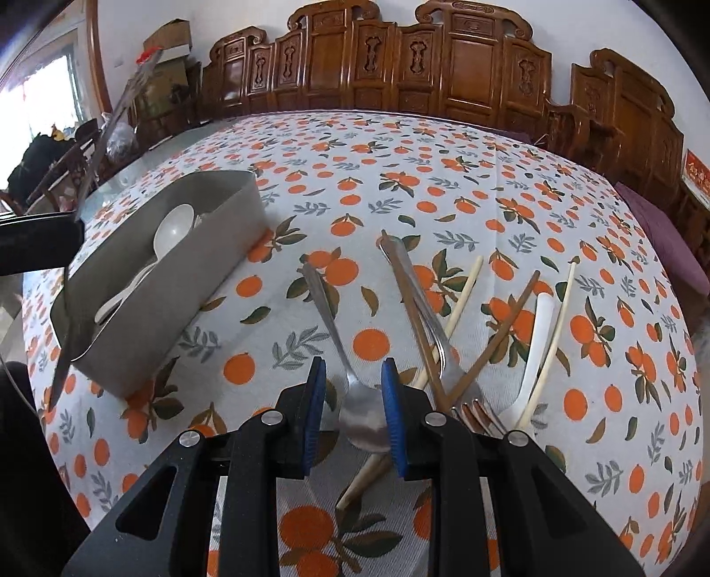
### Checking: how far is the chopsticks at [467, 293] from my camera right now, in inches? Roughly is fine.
About 7in from the camera.

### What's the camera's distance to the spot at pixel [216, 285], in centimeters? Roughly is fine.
Its depth is about 19cm.

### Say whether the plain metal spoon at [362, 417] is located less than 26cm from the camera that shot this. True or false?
True

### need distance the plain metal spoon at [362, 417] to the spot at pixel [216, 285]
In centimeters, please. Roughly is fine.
Approximately 14cm.

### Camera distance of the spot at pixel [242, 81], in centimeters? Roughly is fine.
It's 120cm away.

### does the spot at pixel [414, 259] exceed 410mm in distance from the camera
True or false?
False

